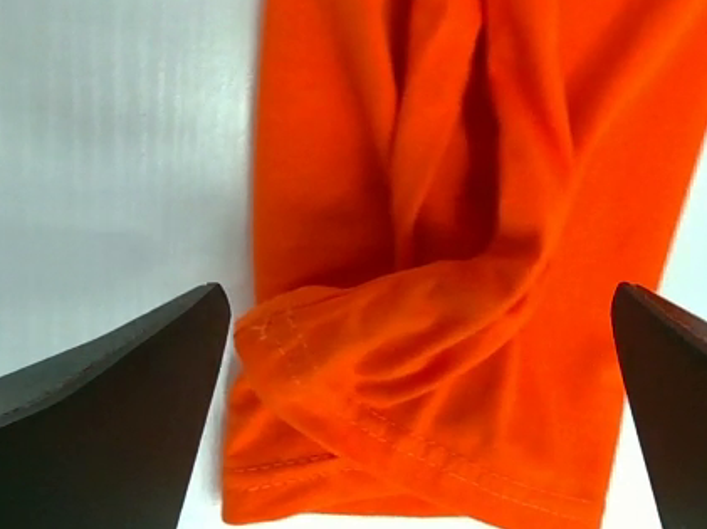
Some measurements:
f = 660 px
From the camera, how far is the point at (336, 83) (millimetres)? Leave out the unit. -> 191
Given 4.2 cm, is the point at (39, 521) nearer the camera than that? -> no
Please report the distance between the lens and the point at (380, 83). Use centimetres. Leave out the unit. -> 18.4
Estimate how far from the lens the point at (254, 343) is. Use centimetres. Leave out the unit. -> 18.4
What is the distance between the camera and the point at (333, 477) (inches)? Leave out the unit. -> 8.4
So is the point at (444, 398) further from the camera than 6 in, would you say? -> yes
